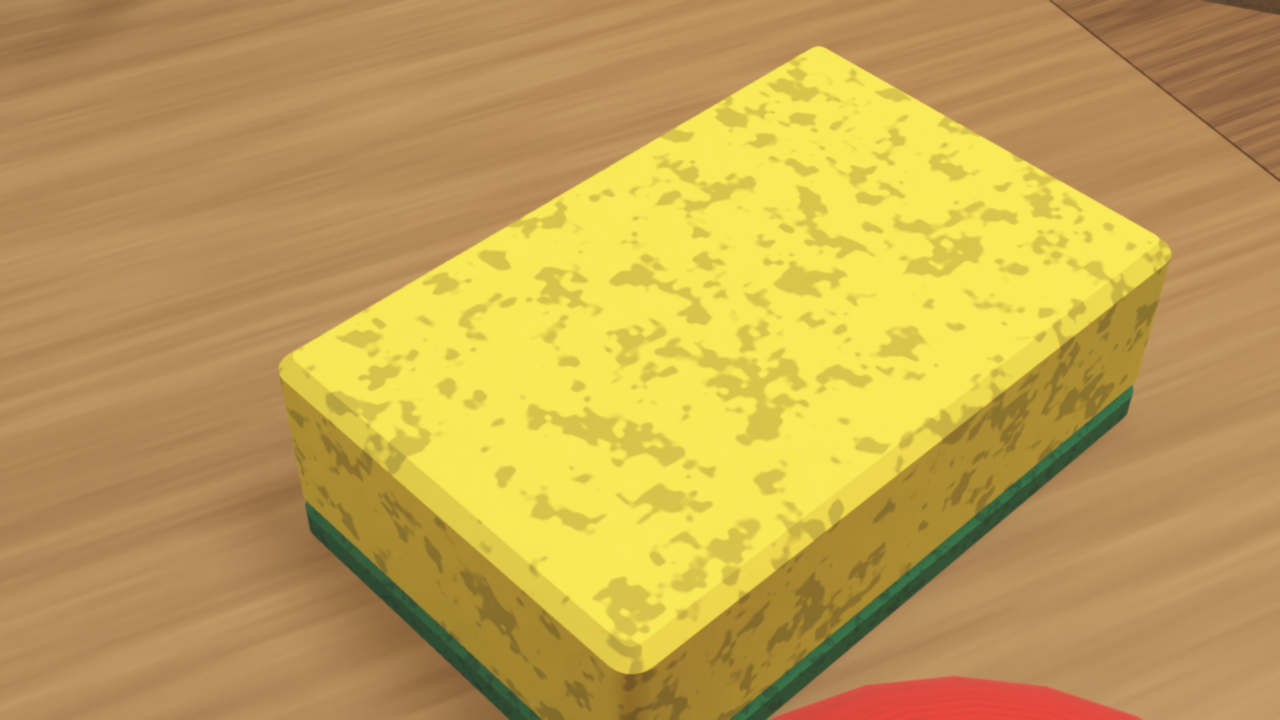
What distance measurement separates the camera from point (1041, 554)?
239 mm

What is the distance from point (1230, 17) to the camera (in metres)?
0.329

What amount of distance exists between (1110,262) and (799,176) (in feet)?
0.141

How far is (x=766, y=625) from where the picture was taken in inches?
8.04

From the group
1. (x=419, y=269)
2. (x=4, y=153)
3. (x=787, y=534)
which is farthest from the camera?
(x=4, y=153)

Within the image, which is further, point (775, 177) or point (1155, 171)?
point (1155, 171)

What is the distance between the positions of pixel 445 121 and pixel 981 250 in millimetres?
110

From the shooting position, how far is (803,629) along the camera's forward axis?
0.213m

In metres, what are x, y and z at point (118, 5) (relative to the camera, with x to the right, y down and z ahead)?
(-0.097, -0.066, 0.332)

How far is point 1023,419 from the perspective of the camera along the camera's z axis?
228mm

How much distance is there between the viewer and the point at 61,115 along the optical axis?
0.308 meters

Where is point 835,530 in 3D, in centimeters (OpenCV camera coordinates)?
(2.2, 1.9, 20.4)

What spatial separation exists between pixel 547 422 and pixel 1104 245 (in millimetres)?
79

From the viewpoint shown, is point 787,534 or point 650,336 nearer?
point 787,534

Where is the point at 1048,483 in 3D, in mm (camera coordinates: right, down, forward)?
(57, 17, 248)

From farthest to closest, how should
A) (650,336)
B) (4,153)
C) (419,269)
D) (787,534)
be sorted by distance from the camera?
(4,153), (419,269), (650,336), (787,534)

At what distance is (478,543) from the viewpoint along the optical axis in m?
0.200

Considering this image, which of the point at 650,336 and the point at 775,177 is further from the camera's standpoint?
the point at 775,177

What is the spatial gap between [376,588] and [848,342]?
0.069m

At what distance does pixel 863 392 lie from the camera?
215mm

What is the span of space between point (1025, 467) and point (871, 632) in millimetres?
31

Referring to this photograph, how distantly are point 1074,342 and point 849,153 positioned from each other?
43 mm

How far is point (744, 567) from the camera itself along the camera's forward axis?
0.196 metres
